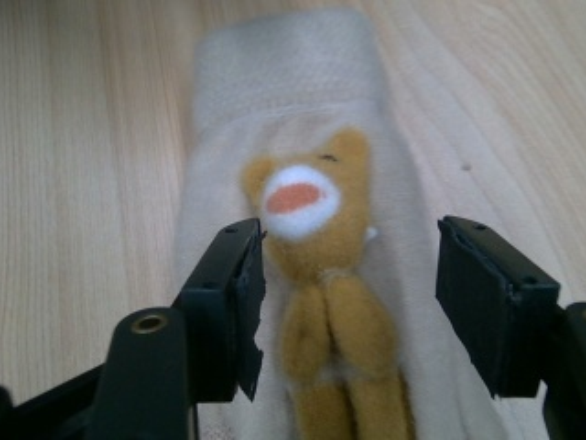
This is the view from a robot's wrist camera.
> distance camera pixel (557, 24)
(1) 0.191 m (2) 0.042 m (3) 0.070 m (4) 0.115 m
(1) 0.191 m
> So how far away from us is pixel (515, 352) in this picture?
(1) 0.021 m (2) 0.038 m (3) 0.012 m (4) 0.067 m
(4) 0.067 m
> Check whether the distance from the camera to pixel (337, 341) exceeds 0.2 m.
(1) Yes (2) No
(2) No
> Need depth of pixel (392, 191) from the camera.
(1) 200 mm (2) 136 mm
(2) 136 mm
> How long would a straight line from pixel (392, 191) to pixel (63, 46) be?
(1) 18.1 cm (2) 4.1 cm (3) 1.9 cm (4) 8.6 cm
(1) 18.1 cm
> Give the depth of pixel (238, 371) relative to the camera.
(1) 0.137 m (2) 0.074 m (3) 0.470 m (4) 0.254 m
(2) 0.074 m
